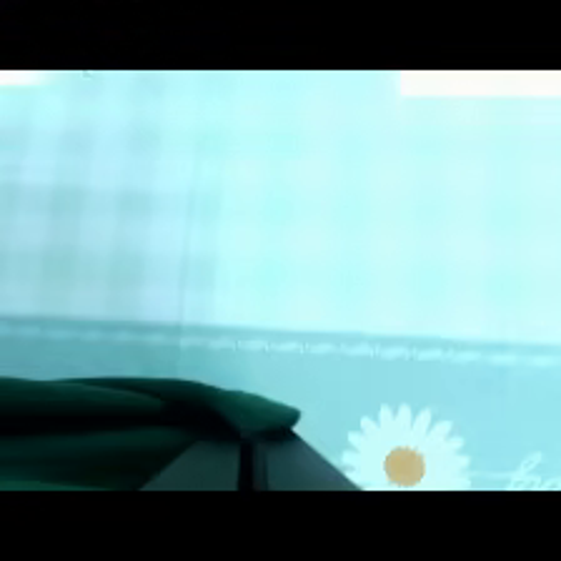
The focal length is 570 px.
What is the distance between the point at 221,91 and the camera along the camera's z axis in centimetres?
57.1

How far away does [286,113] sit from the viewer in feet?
1.84

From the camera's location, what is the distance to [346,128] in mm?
555

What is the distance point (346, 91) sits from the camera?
565 millimetres

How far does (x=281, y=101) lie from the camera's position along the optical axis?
1.853ft

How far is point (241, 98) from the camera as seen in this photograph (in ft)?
1.86
